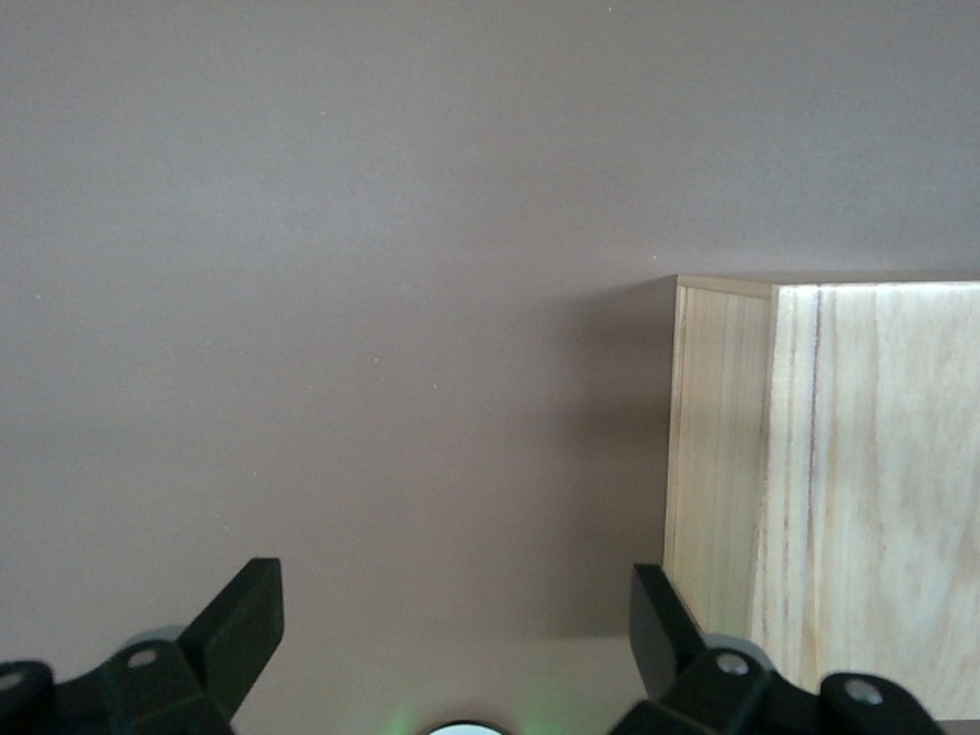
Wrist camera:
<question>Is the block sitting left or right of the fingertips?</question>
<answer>right</answer>
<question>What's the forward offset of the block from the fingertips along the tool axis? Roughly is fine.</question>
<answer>The block: 26cm.</answer>
